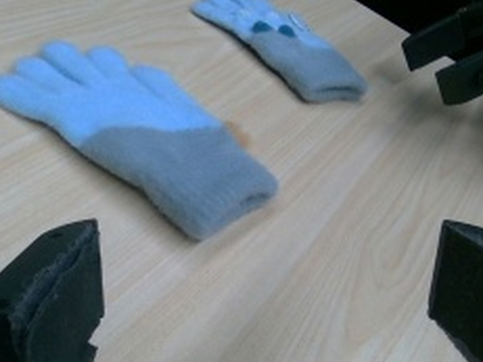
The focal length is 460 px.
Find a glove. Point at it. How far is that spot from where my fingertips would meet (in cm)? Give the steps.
Where the fingertips would meet: at (266, 248), depth ≈ 11.4 cm
Glove: at (116, 107), depth ≈ 20.9 cm
Forward = object depth - fingertip depth = 20.9 - 11.4 = 9.5 cm
Right of the fingertips ≈ -6.1 cm
Down from the fingertips ≈ -5.8 cm
Distance = √(forward² + right² + down²) = √(9.5² + (-6.1)² + (-5.8)²) = 12.7 cm
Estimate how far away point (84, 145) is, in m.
0.191
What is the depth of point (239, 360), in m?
0.160
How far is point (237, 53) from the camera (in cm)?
30.0
